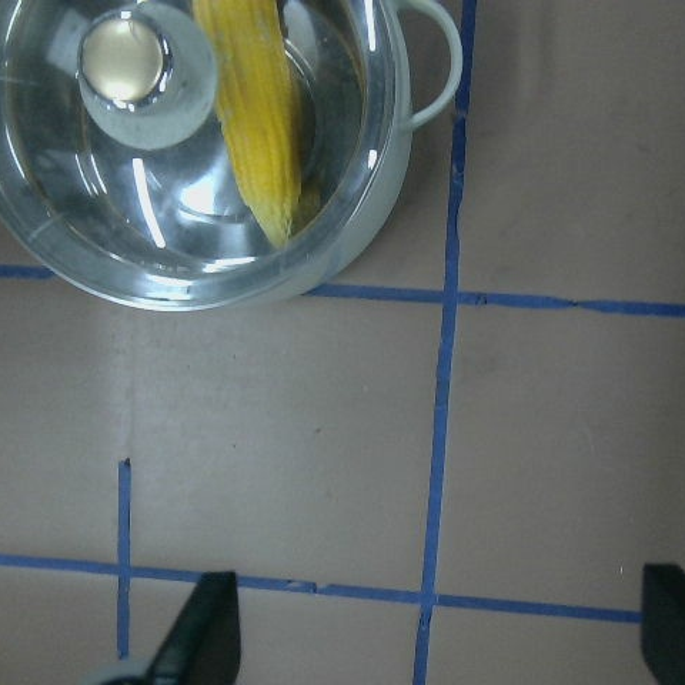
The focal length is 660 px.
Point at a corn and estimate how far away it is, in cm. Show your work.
Pixel: (259, 113)
Endpoints: (223, 126), (299, 109)
Size in pixels = √((299 − 223)² + (126 − 109)²) = 78 px
Real size ≈ 4.9 cm
Depth = focal length × real size / size in pixels = 660 × 4.9 / 78 = 41.5 cm
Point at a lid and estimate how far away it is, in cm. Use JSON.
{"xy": [106, 171], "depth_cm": 44.0}
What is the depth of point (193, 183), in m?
0.458
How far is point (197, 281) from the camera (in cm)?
37.7
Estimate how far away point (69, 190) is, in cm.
40.5
